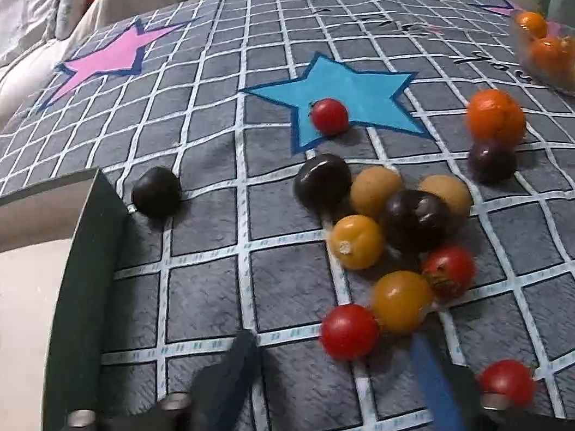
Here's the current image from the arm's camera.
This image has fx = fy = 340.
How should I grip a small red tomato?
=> Gently, without squeezing
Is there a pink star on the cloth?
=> Yes, there is a pink star on the cloth.
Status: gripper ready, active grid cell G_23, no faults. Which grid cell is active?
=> G_23
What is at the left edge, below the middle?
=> It's part of an open box or tray with dark green sides and a pale inside.
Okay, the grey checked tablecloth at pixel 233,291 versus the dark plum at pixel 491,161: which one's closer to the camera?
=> The grey checked tablecloth.
